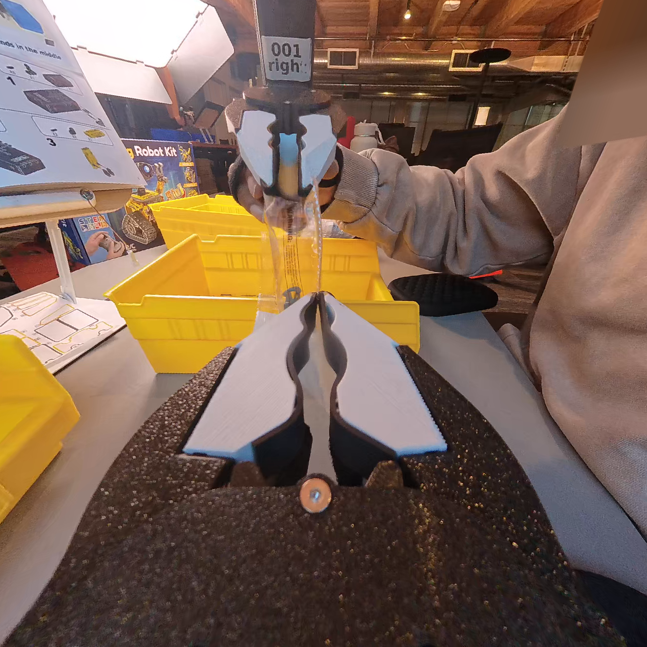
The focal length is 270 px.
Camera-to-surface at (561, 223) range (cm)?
33.2 centimetres
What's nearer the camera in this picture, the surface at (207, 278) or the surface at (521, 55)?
The surface at (207, 278)
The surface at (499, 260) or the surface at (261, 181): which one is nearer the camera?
The surface at (261, 181)
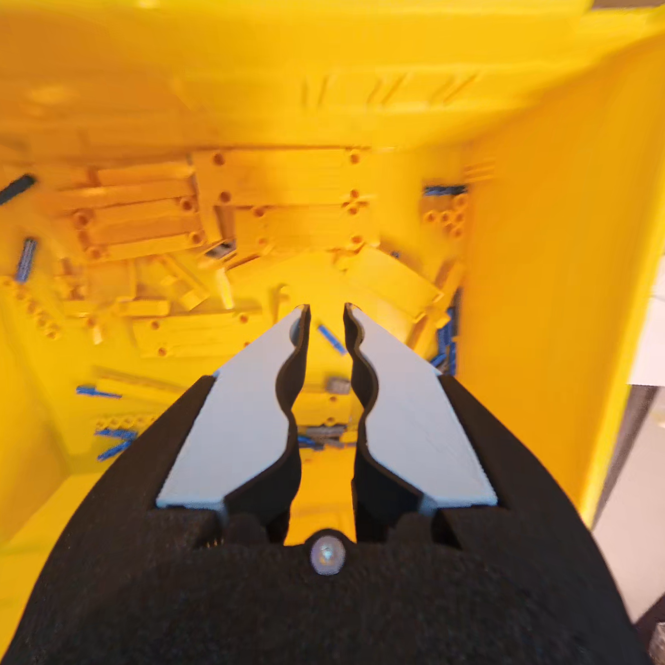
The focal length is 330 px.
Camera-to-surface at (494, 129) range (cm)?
15.5 centimetres
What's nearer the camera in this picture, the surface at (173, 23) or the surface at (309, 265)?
The surface at (173, 23)
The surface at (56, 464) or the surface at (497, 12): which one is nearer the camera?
The surface at (497, 12)
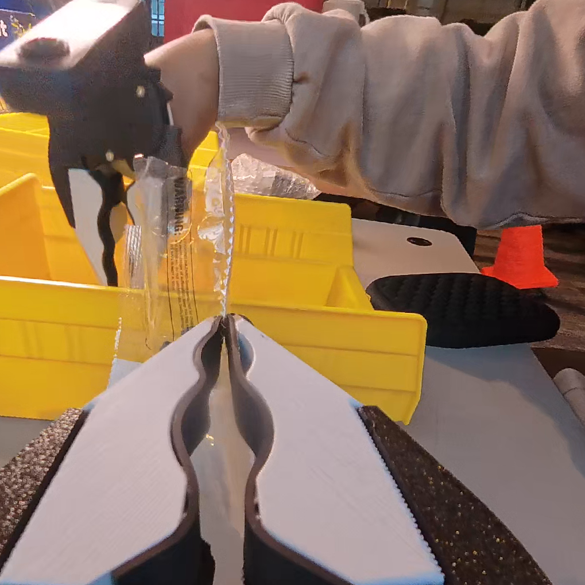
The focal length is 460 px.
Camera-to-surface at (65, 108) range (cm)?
22.6 centimetres
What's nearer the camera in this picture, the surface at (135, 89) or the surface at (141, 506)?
The surface at (141, 506)
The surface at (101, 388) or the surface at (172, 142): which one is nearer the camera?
The surface at (101, 388)
